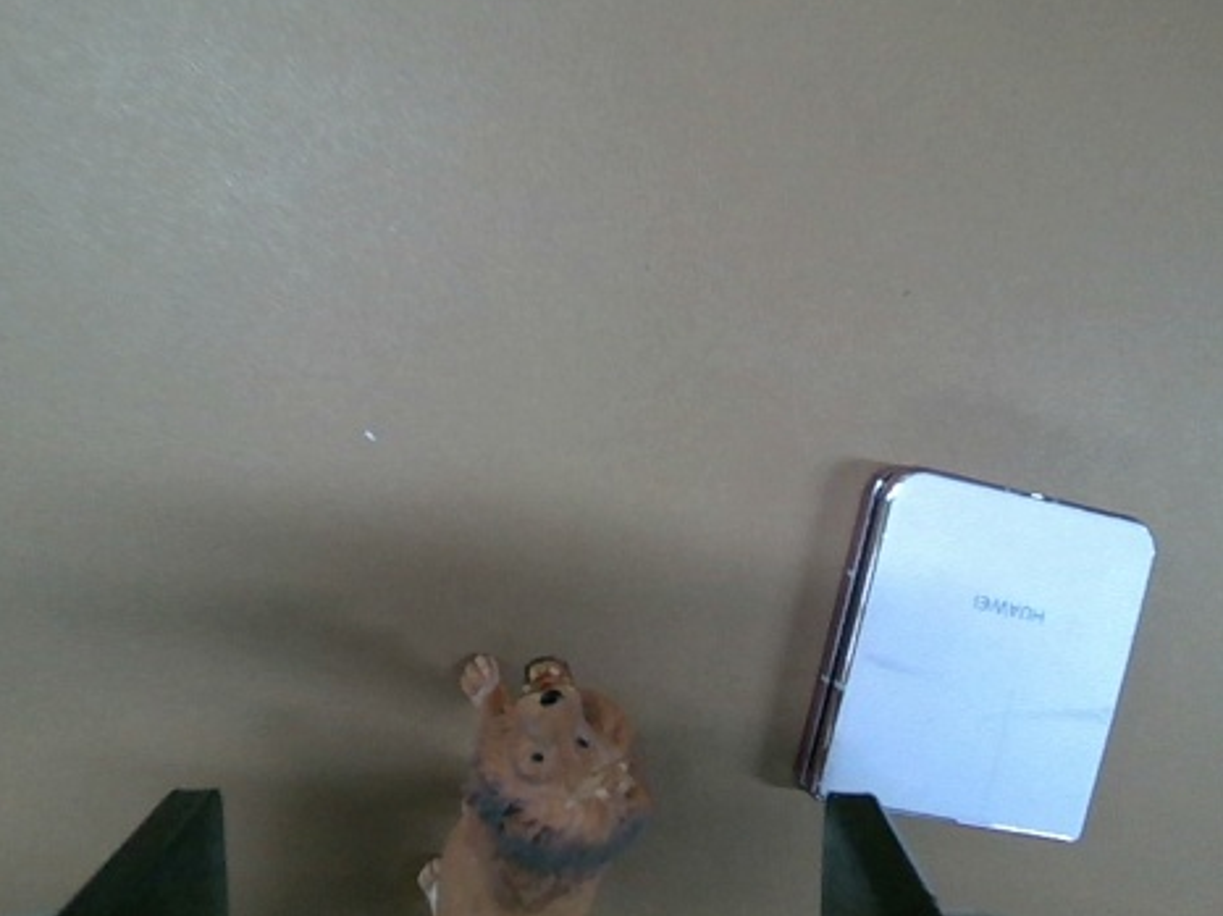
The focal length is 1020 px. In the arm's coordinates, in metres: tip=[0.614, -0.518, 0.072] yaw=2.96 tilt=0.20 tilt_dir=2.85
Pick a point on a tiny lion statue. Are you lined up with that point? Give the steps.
Tiny lion statue: at (557, 793)
Where the gripper would land: (518, 786)
Offset right in the picture: about 0.006 m
Offset up in the picture: about -0.001 m
Picture right, in the arm's axes = (cos(yaw), sin(yaw)) = (cos(2.96), sin(2.96)) = (-0.984, 0.181)
Picture up, in the arm's axes = (-sin(yaw), cos(yaw)) = (-0.181, -0.984)
Move = offset right * picture right + offset up * picture up = 0.006 * (-0.984, 0.181) + (-0.001) * (-0.181, -0.984) = (-0.006, 0.002) m
New position = tip + move = (0.614, -0.518) + (-0.006, 0.002) = (0.608, -0.516) m
Distance to move = sqrt((-0.006)^2 + 0.002^2) = 0.006 m
Lined up (within 0.02 m)? 0.006 < 0.02, so yes
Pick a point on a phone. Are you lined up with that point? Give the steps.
Phone: at (988, 610)
Where the gripper would land: (518, 786)
Offset right in the picture: about 0.123 m
Offset up in the picture: about 0.007 m
Picture right, in the arm's axes = (cos(yaw), sin(yaw)) = (cos(2.96), sin(2.96)) = (-0.984, 0.181)
Picture up, in the arm's axes = (-sin(yaw), cos(yaw)) = (-0.181, -0.984)
Move = offset right * picture right + offset up * picture up = 0.123 * (-0.984, 0.181) + 0.007 * (-0.181, -0.984) = (-0.122, 0.015) m
New position = tip + move = (0.614, -0.518) + (-0.122, 0.015) = (0.492, -0.503) m
Distance to move = sqrt((-0.122)^2 + 0.015^2) = 0.123 m
Lined up (within 0.02 m)? 0.123 >= 0.02, so no
